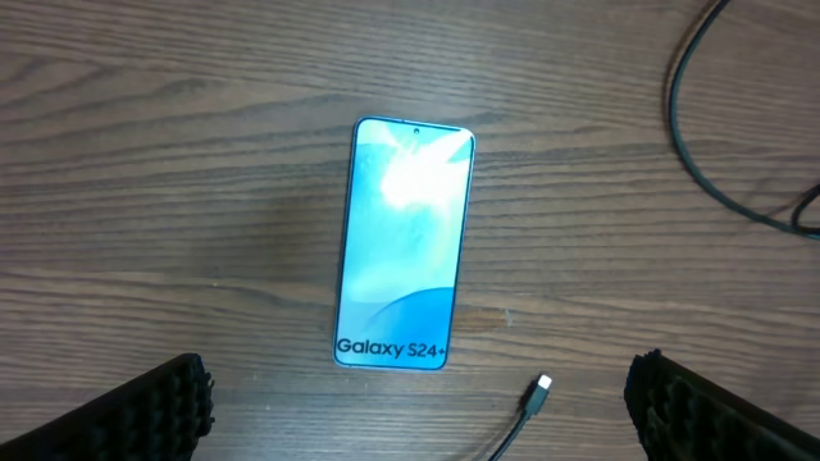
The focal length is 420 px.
Q1. How long is the phone, measured along its longest visible side?
A1. around 15.7 centimetres

Q2. To pick up the phone, how wide is it across?
A2. around 7.4 centimetres

Q3. what is distance of the phone to the camera
A3. around 25.7 centimetres

